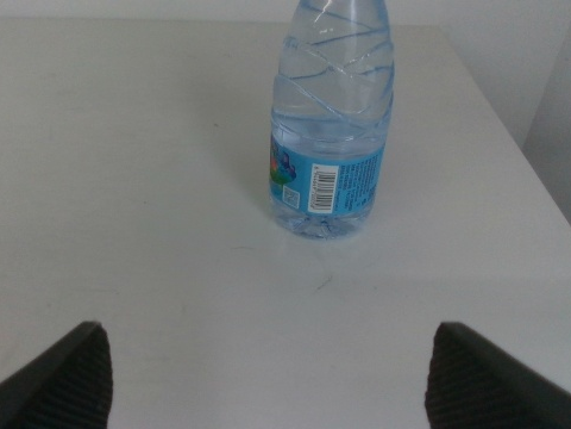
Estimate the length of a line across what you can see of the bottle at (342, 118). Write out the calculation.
Physical span ≈ 6.0 cm
Edge pixels: (271, 115), (389, 121)
Apparent span = sqrt((389 - 271)^2 + (121 - 115)^2) = 118 px
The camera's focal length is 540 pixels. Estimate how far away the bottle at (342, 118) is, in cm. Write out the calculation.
Depth = focal length * physical span / apparent span = 540 * 6.0 / 118 = 27.5 cm
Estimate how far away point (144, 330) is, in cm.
26.9
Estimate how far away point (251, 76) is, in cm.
48.2
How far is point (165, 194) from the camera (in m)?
0.35
